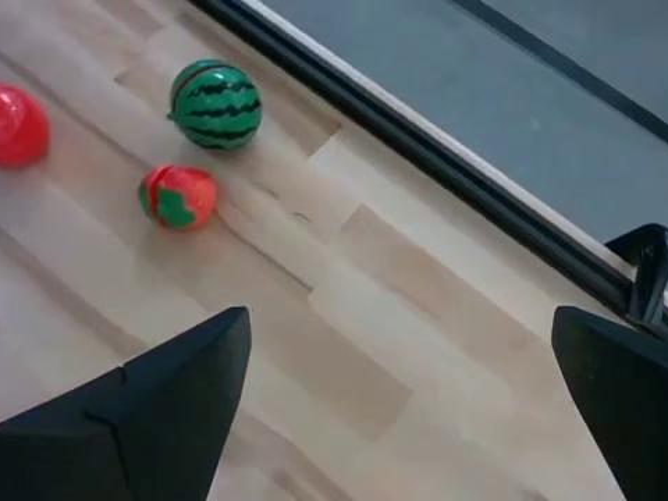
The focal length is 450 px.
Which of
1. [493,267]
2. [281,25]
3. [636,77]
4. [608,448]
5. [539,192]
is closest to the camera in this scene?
[608,448]

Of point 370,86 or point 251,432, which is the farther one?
point 370,86

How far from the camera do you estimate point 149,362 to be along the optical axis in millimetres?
78

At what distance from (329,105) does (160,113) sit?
0.432 feet

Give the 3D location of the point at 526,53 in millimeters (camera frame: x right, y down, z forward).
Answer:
(667, -683, 1507)

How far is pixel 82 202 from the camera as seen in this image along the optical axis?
339 mm

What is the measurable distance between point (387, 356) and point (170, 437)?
25.0 centimetres

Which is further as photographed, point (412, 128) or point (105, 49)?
point (105, 49)

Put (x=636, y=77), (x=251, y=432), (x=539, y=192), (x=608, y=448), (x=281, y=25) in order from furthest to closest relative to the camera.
(x=636, y=77), (x=539, y=192), (x=281, y=25), (x=251, y=432), (x=608, y=448)

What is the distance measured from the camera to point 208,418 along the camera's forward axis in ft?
0.28

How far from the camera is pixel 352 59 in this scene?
1.46 meters

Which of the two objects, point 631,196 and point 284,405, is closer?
point 284,405

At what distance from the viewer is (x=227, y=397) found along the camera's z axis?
93 millimetres

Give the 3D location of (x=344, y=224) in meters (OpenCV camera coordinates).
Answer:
(0.008, -0.019, 0.340)

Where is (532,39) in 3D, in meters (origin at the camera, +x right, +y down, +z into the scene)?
(0.698, -0.743, 1.530)

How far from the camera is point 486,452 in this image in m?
0.29

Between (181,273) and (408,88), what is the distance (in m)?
1.28

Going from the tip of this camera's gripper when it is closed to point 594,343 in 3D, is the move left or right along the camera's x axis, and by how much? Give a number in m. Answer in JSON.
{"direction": "right", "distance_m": 0.034}

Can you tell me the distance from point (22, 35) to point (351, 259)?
0.32 metres

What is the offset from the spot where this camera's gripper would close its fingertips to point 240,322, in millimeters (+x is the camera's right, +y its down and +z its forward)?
(-40, -3, -9)

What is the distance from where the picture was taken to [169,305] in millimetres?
317

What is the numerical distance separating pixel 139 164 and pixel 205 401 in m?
0.31

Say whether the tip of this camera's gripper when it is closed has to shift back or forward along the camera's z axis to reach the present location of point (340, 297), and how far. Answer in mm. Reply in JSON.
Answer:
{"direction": "forward", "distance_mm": 215}

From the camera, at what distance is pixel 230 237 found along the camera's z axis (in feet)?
1.10

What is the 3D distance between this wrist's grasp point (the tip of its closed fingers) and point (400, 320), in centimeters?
21.5

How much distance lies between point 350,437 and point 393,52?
1.43 metres

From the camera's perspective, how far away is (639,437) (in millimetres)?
78
